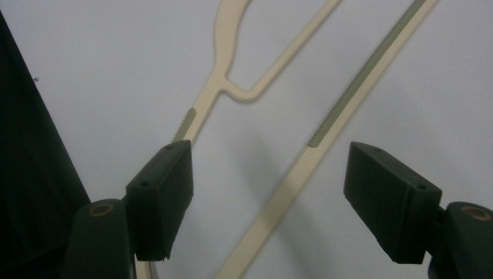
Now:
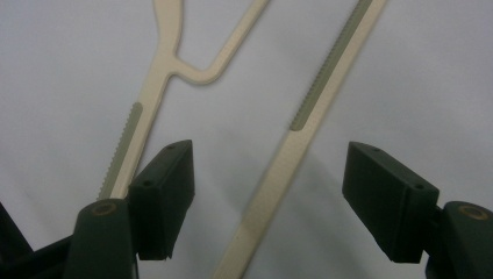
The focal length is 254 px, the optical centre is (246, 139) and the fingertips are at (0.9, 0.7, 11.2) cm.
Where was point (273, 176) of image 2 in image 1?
[289, 181]
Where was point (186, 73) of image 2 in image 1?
[233, 91]
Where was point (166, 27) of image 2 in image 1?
[222, 54]
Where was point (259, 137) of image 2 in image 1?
[283, 149]
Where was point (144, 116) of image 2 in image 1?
[197, 120]
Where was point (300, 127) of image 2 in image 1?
[316, 144]
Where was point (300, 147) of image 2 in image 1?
[315, 160]
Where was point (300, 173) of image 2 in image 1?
[311, 181]
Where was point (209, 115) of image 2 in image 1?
[246, 127]
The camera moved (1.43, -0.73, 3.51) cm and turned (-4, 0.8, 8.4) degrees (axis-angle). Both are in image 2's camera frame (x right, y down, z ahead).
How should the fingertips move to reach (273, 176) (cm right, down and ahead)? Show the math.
Same point in image 1: (289, 181)
Lens distortion: small
With the camera's turn undone = (289, 181) rotated by (4, -0.8, -8.4) degrees = (289, 157)
Disparity in y = 157 - 176 = -19 px
Pixels from centre = 157 - 139 = 18 px
Depth = (focal length * move down - pixels from centre * move ahead) / disparity = (254 * (-0.73) - 18 * 3.51) / (-19) = (-185.42 - 63.18) / (-19) = -248.6 / (-19) = 13.1 cm
Right of the camera = (x - centre x) * depth / focal length = (273 - 246) * 13.1 / 254 = 1.4 cm
Down from the camera = (y - centre y) * depth / focal length = (176 - 139) * 13.1 / 254 = 1.9 cm
From the fingertips = (right, down, depth) - fingertips = (1.4, 1.9, 13.1) - (0.9, 0.7, 11.2) = (0.5, 1.2, 1.9) cm
Between the fingers? maybe
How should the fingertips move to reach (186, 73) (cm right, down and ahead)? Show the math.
Same point in image 1: (233, 91)
Lens distortion: small
With the camera's turn undone = (233, 91) rotated by (4, -0.8, -8.4) degrees = (221, 75)
Disparity in x = 221 - 186 = 35 px
Pixels from centre = 221 - 246 = -25 px
Depth = (focal length * move right - pixels from centre * move ahead) / disparity = (254 * 1.43 - (-25) * 3.51) / 35 = (363.22 - (-87.75)) / 35 = 450.97 / 35 = 12.9 cm
Right of the camera = (x - centre x) * depth / focal length = (186 - 246) * 12.9 / 254 = -3.0 cm
Down from the camera = (y - centre y) * depth / focal length = (73 - 139) * 12.9 / 254 = -3.4 cm
From the fingertips = (right, down, depth) - fingertips = (-3.0, -3.4, 12.9) - (0.9, 0.7, 11.2) = (-3.9, -4.1, 1.7) cm
Between the fingers? no
